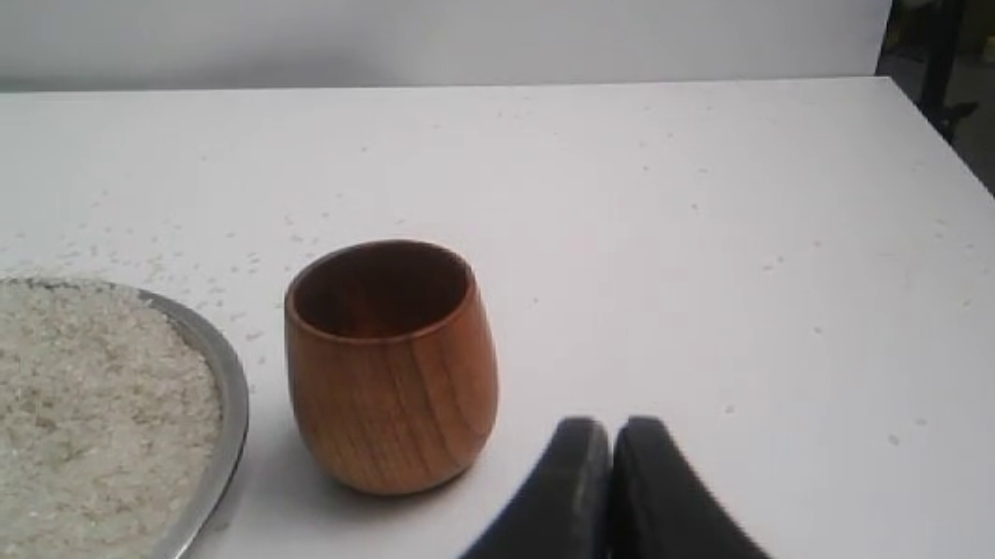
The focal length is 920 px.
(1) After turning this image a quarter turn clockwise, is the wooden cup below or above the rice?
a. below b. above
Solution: a
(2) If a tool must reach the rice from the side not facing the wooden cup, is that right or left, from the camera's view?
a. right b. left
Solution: b
